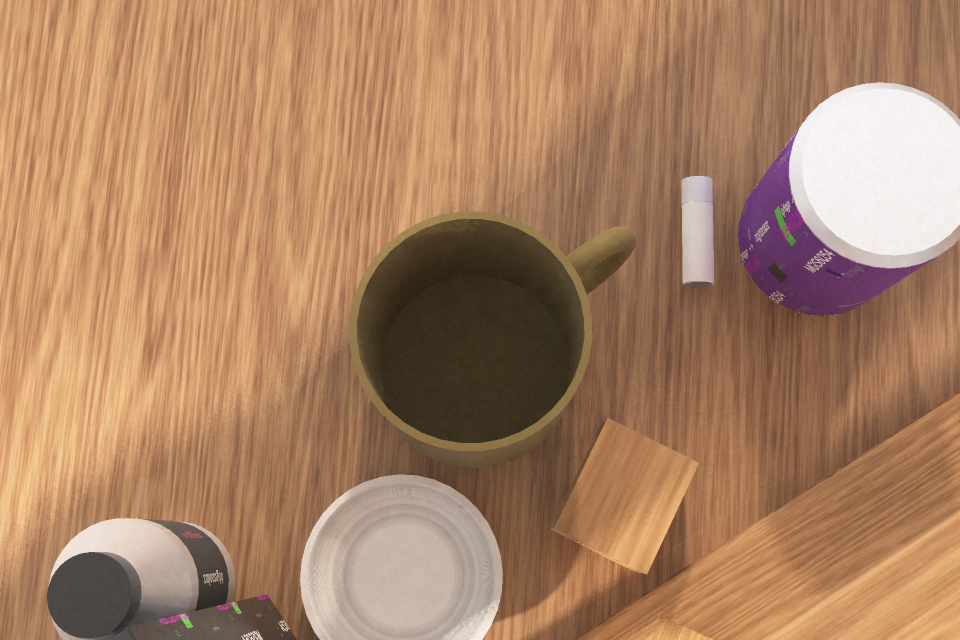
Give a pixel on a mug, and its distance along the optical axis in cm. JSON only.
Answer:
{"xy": [477, 332], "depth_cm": 57.2}

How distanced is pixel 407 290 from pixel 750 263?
0.156 meters

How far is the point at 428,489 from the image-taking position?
1.788ft

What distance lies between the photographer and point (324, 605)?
0.541 m

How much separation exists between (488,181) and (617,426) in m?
0.139

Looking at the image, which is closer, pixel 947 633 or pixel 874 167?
pixel 947 633

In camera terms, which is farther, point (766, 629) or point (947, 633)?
point (766, 629)

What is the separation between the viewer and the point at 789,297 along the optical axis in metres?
0.554

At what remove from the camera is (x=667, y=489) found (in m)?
0.519

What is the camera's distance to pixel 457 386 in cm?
56.8

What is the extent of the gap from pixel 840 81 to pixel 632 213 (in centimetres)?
12.0

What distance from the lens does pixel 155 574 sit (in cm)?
46.3

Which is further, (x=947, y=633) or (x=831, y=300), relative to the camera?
(x=831, y=300)

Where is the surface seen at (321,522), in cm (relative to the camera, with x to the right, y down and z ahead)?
(-6.9, 8.8, 54.0)

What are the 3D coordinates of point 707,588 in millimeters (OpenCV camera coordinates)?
(100, 118, 546)

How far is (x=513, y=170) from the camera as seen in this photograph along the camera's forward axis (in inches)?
23.21

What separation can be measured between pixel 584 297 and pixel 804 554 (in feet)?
0.562

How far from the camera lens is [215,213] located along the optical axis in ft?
1.927

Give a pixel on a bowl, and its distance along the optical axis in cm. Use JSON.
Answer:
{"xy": [401, 564], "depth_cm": 55.4}
